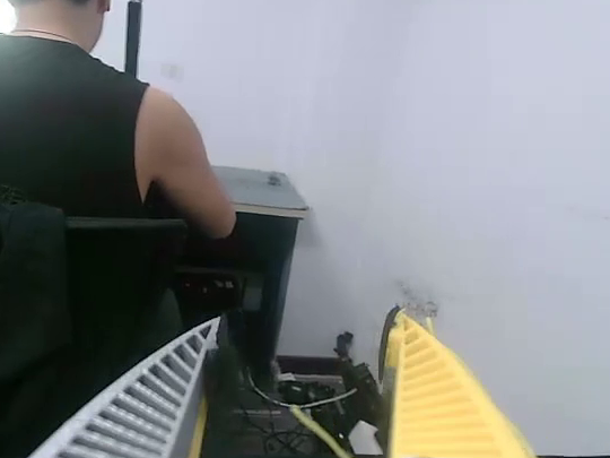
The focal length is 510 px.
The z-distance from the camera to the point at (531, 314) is 1028mm.
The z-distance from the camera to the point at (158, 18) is 1697mm.
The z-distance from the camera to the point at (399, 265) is 1587mm.
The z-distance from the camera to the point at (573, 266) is 938mm.
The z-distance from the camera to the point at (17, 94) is 681mm.
